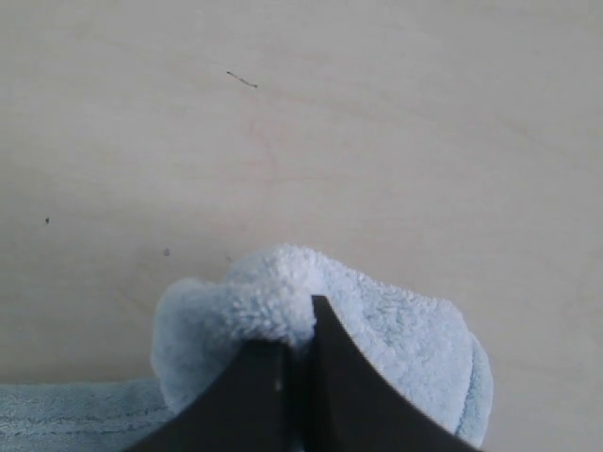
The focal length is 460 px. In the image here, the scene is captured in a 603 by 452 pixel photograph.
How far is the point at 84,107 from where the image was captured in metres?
0.294

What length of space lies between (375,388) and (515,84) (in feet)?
0.870

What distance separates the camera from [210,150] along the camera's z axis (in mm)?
286

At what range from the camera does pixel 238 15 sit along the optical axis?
0.998 ft

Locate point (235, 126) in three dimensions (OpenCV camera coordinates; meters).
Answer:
(-0.040, -0.050, 0.289)

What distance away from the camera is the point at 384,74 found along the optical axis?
0.958 ft

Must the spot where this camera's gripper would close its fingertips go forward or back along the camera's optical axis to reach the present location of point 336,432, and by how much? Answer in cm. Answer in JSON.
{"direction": "back", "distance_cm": 5.7}

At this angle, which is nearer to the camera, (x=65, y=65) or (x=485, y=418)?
(x=485, y=418)

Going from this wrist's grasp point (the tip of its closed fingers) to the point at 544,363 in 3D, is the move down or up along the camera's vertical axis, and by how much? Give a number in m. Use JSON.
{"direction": "down", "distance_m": 0.054}

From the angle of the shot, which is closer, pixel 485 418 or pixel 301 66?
pixel 485 418

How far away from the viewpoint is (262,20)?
0.303 metres

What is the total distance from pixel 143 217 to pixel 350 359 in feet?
0.723

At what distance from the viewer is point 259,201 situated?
27.9 cm

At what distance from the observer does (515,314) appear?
0.262 m

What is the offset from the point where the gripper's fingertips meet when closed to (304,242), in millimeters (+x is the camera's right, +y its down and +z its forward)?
(3, -11, 153)

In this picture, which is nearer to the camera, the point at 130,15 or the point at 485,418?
the point at 485,418

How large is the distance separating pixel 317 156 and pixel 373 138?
0.036 meters

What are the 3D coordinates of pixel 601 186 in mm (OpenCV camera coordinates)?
(176, -12, 274)

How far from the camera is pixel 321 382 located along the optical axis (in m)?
0.080

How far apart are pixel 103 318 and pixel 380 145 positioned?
19.2 centimetres

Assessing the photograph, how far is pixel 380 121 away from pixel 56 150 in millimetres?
201

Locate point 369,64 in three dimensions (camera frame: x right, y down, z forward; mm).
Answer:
(44, -90, 294)

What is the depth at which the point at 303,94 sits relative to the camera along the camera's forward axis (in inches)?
11.46

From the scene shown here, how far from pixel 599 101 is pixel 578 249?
92mm

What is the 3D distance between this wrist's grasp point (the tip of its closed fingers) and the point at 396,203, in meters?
0.170
